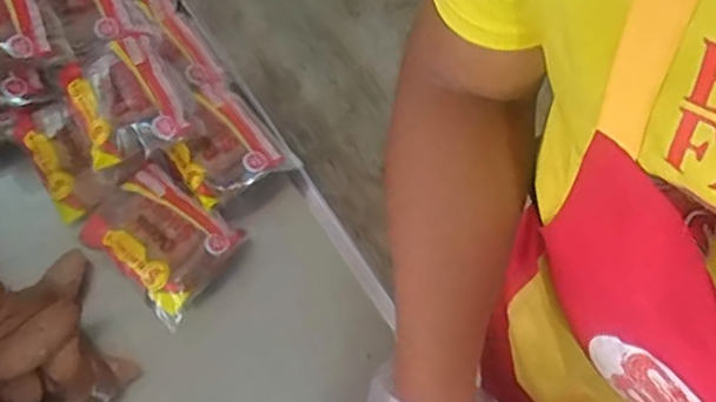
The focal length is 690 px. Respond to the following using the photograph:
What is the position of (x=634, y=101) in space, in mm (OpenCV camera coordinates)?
(120, -43, 297)

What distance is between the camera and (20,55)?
67.4cm

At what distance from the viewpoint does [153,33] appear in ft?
2.386

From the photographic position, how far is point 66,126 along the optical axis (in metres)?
0.696

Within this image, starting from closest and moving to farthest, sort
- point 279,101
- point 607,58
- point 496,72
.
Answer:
point 607,58
point 496,72
point 279,101

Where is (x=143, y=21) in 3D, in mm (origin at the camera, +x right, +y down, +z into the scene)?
(-229, -191, 731)

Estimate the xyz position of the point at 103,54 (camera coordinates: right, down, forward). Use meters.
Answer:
(-0.262, -0.150, 0.704)

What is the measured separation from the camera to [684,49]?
0.868 feet

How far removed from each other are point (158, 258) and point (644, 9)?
0.512 m

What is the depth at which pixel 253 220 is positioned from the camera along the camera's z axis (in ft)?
2.458

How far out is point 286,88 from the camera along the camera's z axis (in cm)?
175.0

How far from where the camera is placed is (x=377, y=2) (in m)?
1.790

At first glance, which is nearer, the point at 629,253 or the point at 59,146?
the point at 629,253

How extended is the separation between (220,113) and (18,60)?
0.666 ft

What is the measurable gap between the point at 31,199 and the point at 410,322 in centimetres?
46.7

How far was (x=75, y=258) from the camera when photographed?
693 mm

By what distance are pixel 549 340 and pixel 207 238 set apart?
1.088 ft

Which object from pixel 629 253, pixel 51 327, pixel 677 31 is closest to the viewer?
pixel 677 31

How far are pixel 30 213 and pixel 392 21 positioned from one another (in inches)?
46.12

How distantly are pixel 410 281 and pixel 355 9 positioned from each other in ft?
4.817

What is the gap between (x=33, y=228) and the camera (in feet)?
2.386

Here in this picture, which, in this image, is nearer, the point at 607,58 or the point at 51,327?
the point at 607,58

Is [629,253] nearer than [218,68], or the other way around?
[629,253]
